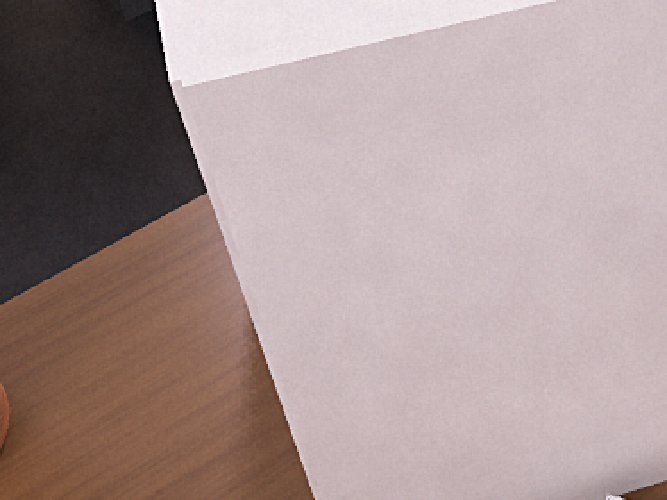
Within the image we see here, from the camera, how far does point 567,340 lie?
491 mm

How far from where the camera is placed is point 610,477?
602 millimetres

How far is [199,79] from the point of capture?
34.3cm

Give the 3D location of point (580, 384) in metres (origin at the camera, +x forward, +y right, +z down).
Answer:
(0.522, 0.113, 0.062)

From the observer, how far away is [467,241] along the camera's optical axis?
0.424 metres

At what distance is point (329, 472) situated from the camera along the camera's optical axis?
1.739ft

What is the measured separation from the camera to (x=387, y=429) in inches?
20.20

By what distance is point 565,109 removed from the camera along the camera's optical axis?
38.1 centimetres

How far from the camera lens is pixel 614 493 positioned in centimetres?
61.8

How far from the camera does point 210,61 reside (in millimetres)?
348
